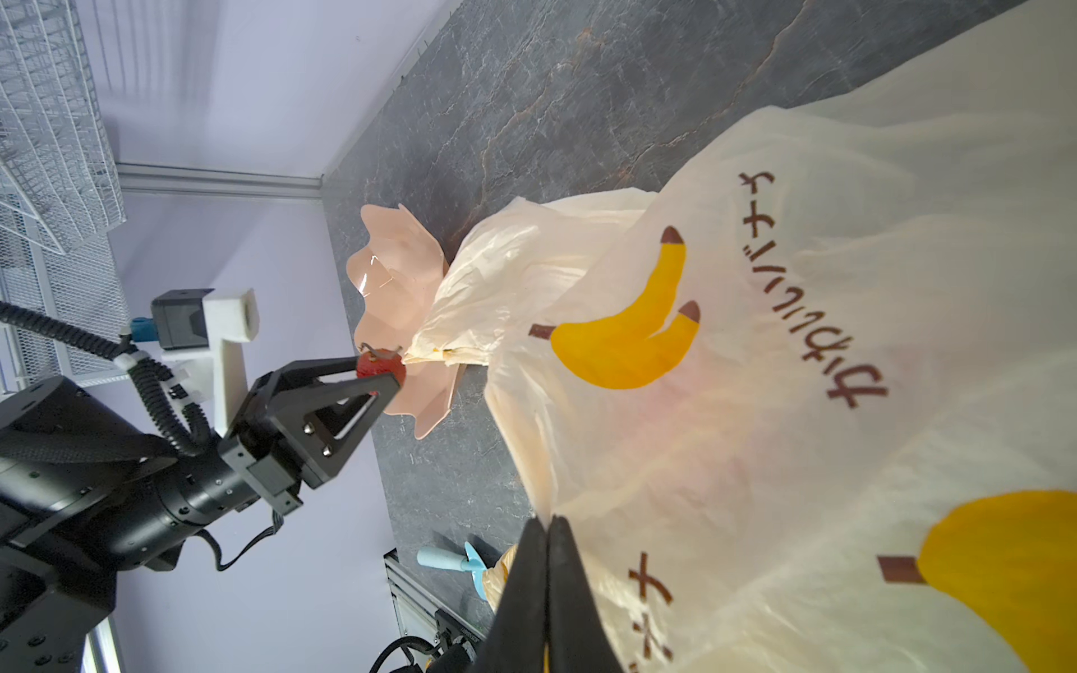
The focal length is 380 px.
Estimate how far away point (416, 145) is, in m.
0.458
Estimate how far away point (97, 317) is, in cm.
45.7
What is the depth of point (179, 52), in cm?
40.7
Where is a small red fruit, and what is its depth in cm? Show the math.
Pixel: (379, 360)
Edges: (358, 360), (405, 370)
Span in pixels = √((405 − 358)² + (370 − 360)²) = 48 px
Physical span ≈ 3.8 cm
Distance = focal length × physical span / span in pixels = 380 × 3.8 / 48 = 30.1 cm
